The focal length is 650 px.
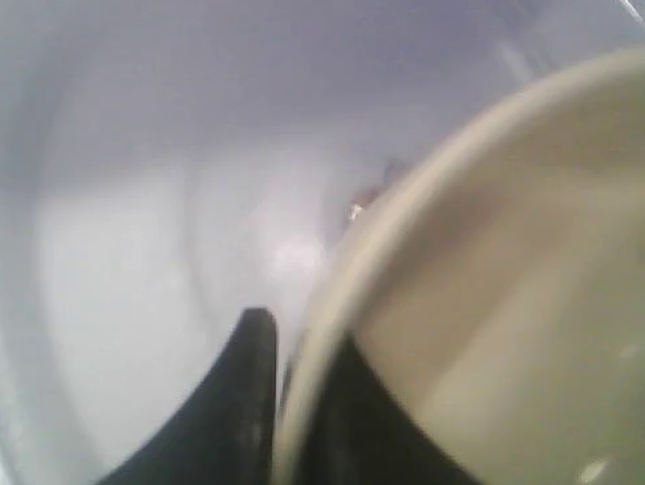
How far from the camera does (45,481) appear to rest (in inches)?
6.38

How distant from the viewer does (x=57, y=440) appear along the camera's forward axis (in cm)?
16.7

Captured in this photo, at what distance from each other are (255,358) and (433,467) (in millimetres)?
32

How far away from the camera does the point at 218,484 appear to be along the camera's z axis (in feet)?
0.224

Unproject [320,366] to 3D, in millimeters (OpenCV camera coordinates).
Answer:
(0, 18, 97)

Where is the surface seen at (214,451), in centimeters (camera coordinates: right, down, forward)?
(-1.2, 2.3, 7.5)

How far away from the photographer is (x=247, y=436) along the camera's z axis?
0.257 ft

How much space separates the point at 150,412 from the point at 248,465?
0.385 ft

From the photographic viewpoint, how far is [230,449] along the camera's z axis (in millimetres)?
75

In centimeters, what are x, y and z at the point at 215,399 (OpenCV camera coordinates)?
(-1.4, 2.0, 8.7)

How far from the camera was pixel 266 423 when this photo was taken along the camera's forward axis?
0.273 ft

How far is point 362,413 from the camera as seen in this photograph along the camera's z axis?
8.5 centimetres

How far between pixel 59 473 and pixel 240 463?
11.2cm

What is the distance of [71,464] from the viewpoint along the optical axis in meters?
0.167

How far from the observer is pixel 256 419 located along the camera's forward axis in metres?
0.083
